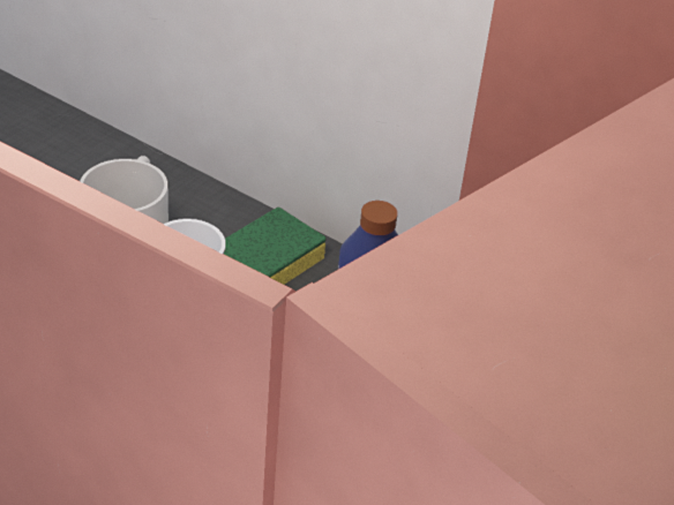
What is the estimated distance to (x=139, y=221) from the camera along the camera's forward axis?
446 millimetres

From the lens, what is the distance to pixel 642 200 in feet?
1.571

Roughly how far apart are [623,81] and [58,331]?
0.480 m

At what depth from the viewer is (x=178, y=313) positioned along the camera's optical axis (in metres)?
0.448

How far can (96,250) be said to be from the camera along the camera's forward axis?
1.497ft

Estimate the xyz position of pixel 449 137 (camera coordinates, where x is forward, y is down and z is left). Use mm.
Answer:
(1044, -99, -97)

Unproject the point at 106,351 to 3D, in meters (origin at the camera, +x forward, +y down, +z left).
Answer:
(0.490, 0.040, 0.094)

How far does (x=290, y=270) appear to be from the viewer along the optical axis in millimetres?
1136

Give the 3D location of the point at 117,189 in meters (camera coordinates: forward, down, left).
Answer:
(1.154, -0.060, 0.210)

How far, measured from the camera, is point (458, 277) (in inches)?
17.16

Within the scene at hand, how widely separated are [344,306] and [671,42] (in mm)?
471

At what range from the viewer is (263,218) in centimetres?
117.2

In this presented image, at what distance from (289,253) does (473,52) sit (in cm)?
27.3

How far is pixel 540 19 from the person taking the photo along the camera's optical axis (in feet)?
2.713

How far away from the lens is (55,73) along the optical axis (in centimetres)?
132.8

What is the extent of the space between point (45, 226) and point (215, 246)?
59.3cm
